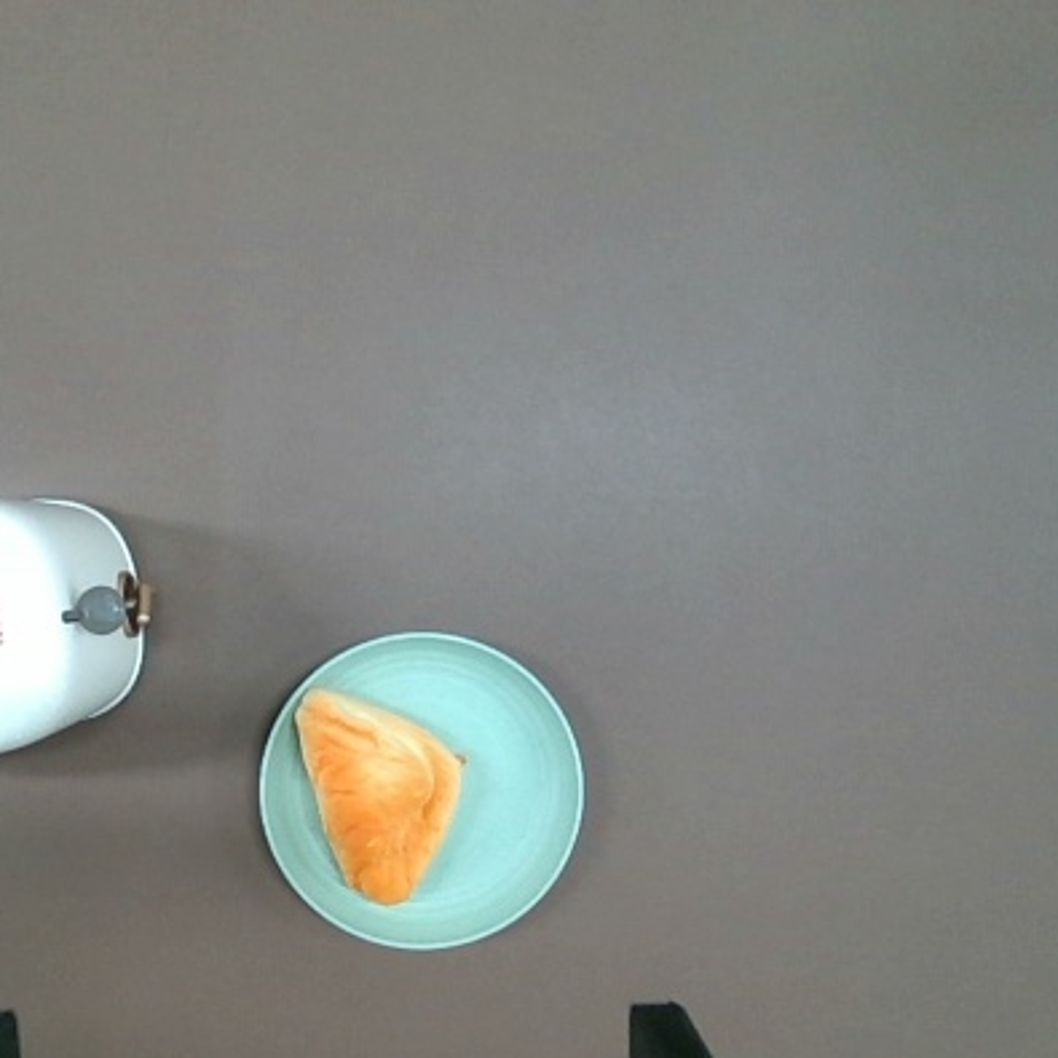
Please work out how wide the green plate is.
Answer:
204mm wide.
From the camera, how far is the green plate?
Answer:
Around 651mm.
Depth estimate for the toaster button, please.
Answer:
It's 513mm away.
